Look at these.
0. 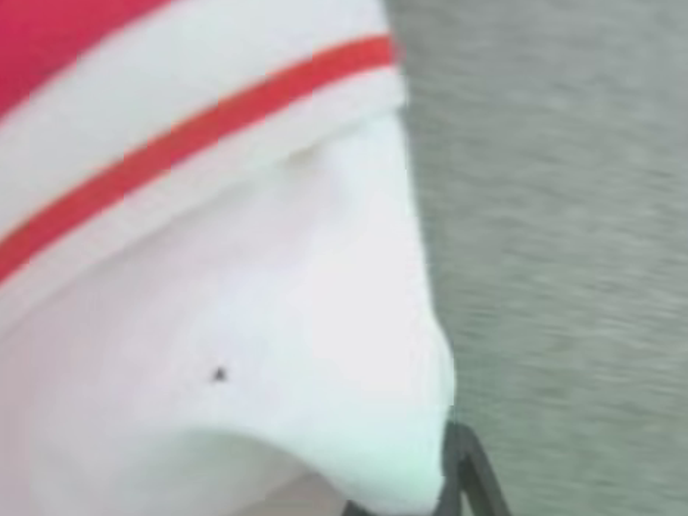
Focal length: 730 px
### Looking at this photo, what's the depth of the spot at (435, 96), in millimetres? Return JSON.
{"answer_mm": 138}

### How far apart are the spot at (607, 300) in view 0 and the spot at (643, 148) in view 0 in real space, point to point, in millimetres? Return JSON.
{"answer_mm": 31}

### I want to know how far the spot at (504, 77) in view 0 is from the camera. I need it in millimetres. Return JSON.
{"answer_mm": 140}

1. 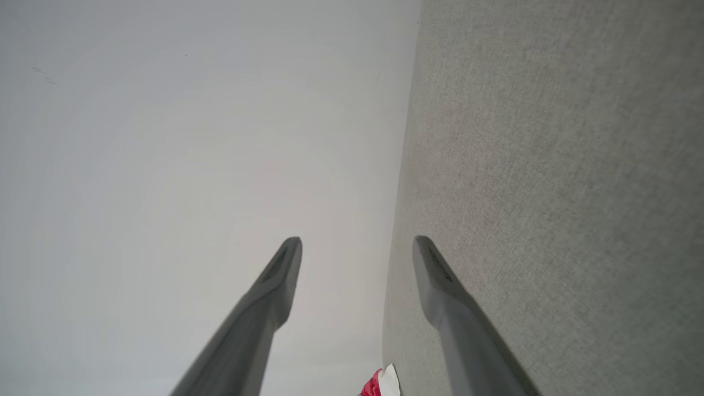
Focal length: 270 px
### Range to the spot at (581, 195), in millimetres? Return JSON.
{"answer_mm": 121}

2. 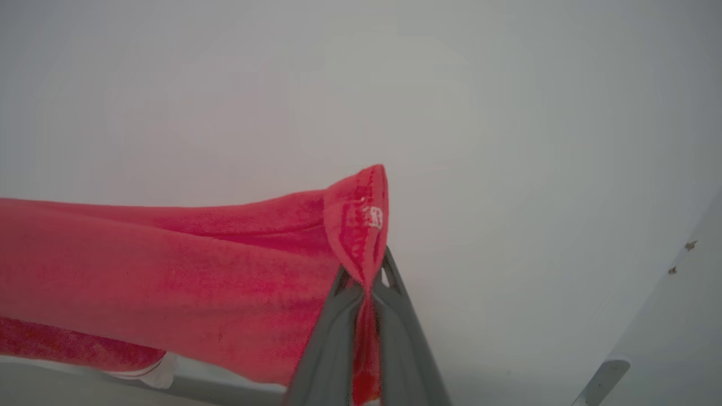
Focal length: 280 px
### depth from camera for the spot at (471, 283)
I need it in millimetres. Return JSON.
{"answer_mm": 269}

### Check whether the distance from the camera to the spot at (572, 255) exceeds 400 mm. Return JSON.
{"answer": false}

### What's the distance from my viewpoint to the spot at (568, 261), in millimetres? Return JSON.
{"answer_mm": 239}

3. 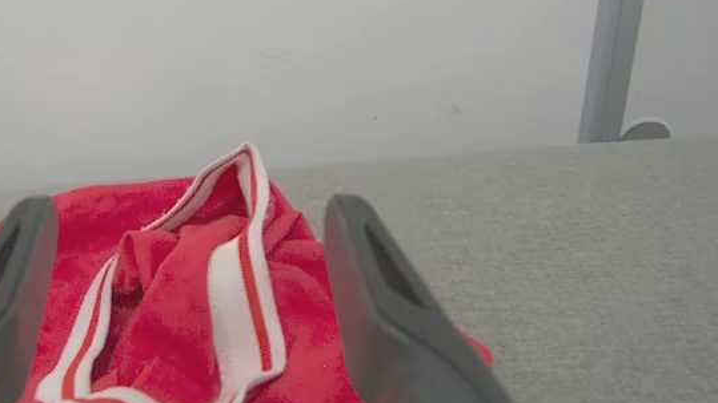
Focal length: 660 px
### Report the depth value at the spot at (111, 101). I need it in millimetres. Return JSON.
{"answer_mm": 478}

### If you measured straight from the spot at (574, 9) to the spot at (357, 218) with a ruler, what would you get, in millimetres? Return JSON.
{"answer_mm": 485}

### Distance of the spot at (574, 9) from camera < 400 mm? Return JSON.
{"answer": false}

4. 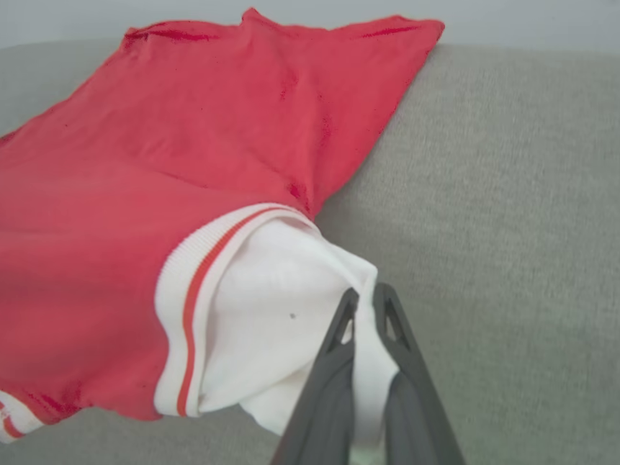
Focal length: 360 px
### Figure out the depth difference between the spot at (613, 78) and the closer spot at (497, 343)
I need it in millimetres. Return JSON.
{"answer_mm": 42}

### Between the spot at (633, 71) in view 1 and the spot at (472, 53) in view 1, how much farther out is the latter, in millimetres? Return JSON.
{"answer_mm": 97}

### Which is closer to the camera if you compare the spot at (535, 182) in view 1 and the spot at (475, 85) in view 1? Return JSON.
{"answer": "spot at (535, 182) in view 1"}

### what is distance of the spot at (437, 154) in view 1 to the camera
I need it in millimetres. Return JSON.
{"answer_mm": 258}

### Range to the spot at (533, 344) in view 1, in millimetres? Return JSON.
{"answer_mm": 155}

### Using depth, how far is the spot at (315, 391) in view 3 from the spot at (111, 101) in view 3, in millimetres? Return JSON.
{"answer_mm": 363}

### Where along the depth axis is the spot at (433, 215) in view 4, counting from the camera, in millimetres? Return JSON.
{"answer_mm": 218}

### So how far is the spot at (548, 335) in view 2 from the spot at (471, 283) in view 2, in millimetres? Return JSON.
{"answer_mm": 101}

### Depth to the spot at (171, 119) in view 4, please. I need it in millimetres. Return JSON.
{"answer_mm": 323}

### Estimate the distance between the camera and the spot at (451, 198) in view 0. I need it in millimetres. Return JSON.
{"answer_mm": 136}

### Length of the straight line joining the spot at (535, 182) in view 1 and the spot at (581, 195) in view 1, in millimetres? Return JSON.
{"answer_mm": 25}

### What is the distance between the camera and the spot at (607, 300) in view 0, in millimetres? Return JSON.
{"answer_mm": 137}

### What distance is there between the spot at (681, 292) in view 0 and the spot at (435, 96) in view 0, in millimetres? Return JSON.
{"answer_mm": 62}

